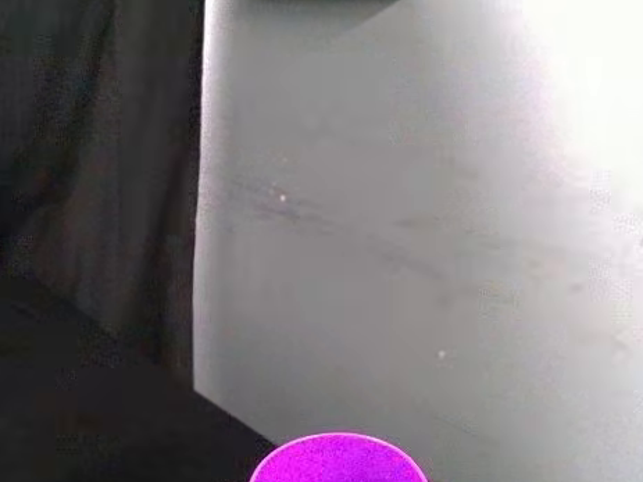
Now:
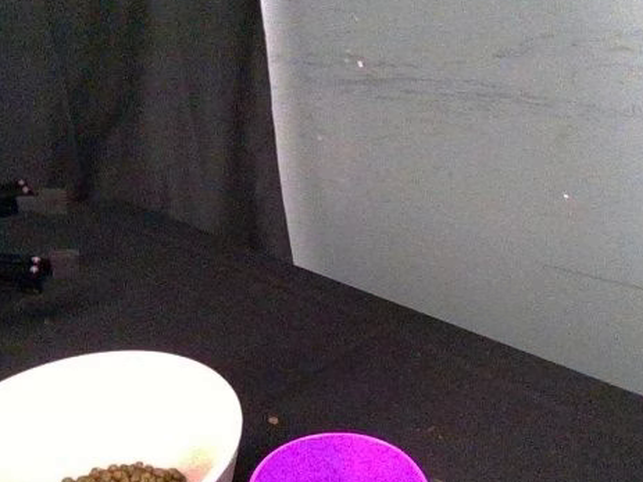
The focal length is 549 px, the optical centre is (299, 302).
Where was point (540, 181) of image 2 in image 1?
[423, 336]
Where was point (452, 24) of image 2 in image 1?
[366, 187]
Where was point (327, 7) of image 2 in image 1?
[261, 141]
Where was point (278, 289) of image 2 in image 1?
[174, 416]
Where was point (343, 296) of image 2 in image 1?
[234, 432]
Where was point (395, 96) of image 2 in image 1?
[310, 233]
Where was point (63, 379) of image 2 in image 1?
out of view
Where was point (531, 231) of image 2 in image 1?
[411, 376]
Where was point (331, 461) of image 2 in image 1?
moved
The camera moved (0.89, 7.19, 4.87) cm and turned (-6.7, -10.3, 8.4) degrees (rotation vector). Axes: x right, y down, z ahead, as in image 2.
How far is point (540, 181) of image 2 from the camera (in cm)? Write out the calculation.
Match in image 1: (423, 336)
Lens distortion: small
Without the rotation = (423, 336) rotated by (6.7, 10.3, -8.4) degrees = (531, 245)
Disparity in y = 245 - 181 = 64 px
Pixels from centre = 245 - 302 = -57 px
Depth = (focal length * move down - pixels from centre * move ahead) / disparity = (549 * 7.19 - (-57) * 4.87) / 64 = (3947.31 - (-277.59)) / 64 = 4224.9 / 64 = 66.0 cm
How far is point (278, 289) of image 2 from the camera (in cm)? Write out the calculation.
Match in image 1: (174, 416)
Lens distortion: small
Without the rotation = (174, 416) rotated by (6.7, 10.3, -8.4) degrees = (288, 358)
Disparity in y = 358 - 289 = 69 px
Pixels from centre = 358 - 302 = 56 px
Depth = (focal length * move down - pixels from centre * move ahead) / disparity = (549 * 7.19 - 56 * 4.87) / 69 = (3947.31 - 272.72) / 69 = 3674.59 / 69 = 53.3 cm
